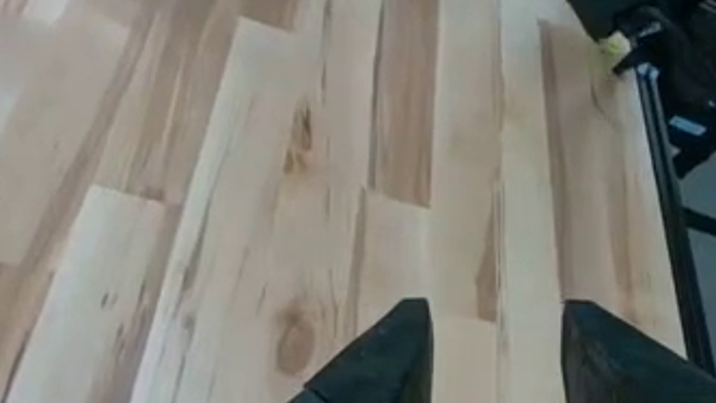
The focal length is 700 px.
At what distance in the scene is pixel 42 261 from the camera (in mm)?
323

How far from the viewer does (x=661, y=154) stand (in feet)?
1.724

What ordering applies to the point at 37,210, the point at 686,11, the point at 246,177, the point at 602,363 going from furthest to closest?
1. the point at 686,11
2. the point at 246,177
3. the point at 37,210
4. the point at 602,363

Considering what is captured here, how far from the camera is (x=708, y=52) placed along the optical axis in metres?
0.467

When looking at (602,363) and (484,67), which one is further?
(484,67)

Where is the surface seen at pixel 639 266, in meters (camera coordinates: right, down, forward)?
(0.190, 0.043, 0.451)

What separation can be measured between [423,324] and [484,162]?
367 mm

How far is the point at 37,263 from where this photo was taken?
1.054 ft

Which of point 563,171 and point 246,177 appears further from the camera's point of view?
point 563,171

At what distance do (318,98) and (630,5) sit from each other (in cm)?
22.9

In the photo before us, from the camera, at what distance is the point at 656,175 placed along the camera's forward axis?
50.9 centimetres

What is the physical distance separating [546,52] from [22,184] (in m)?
0.378

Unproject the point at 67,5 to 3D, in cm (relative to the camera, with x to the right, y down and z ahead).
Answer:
(-15.6, -10.7, 40.3)

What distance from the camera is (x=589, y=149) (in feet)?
1.630

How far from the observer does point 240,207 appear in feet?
1.218

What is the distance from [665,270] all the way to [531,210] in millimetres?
107

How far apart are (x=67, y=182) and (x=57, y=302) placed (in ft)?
0.204

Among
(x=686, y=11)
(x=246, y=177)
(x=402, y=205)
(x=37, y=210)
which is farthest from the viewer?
(x=686, y=11)

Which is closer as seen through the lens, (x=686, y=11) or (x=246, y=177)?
(x=246, y=177)

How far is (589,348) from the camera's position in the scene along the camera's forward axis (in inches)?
3.40

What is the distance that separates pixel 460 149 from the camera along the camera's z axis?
0.451 meters

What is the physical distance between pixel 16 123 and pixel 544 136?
1.060 feet

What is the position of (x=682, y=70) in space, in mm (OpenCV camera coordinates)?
(225, -91, 461)
